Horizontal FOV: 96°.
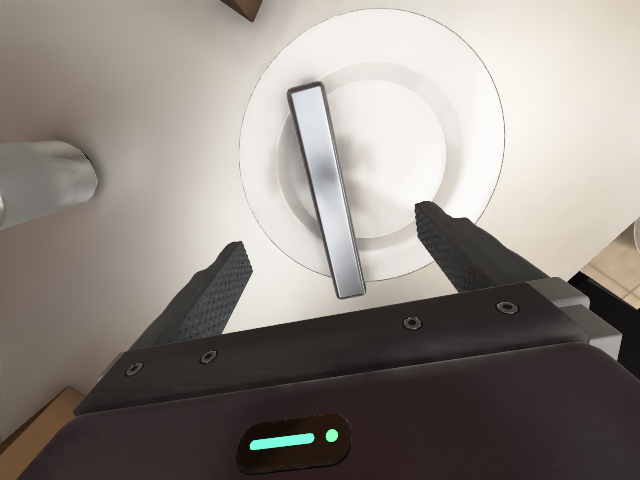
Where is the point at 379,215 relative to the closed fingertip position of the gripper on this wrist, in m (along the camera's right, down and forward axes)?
(0.060, -0.027, 0.129)

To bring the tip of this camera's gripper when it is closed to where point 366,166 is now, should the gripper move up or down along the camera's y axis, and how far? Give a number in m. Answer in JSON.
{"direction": "up", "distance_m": 0.075}

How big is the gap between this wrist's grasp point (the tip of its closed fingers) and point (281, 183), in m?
0.135

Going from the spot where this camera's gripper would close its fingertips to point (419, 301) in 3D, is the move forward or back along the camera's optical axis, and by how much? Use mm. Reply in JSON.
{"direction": "back", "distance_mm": 113}

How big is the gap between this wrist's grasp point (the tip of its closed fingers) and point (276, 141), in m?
0.144

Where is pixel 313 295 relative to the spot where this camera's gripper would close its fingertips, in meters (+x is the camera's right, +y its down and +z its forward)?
(-0.014, 0.071, 0.178)

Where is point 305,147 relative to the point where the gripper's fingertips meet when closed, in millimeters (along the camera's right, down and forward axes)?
(-19, -84, 77)

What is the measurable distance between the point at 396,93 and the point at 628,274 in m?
1.665

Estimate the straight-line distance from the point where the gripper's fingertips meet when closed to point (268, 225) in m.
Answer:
0.143

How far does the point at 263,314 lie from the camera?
0.377 metres

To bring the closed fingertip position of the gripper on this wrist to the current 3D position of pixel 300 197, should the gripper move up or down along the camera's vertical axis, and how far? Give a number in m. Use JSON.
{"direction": "up", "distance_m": 0.045}

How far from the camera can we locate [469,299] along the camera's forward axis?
0.069 metres

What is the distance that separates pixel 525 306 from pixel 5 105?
0.451 m

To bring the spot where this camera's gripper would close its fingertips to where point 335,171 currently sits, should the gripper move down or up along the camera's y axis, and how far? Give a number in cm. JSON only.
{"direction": "up", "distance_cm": 6.4}

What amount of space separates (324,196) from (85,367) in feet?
1.458

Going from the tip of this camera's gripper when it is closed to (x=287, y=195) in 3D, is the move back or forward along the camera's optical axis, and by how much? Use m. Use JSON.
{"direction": "forward", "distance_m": 0.118}

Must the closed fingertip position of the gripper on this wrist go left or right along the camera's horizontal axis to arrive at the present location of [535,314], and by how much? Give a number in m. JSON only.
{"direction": "right", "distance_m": 0.039}

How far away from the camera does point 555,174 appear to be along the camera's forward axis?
0.297 m

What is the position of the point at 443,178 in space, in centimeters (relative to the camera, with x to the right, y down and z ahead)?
(12.8, -6.4, 29.6)

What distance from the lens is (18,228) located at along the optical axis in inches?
13.40
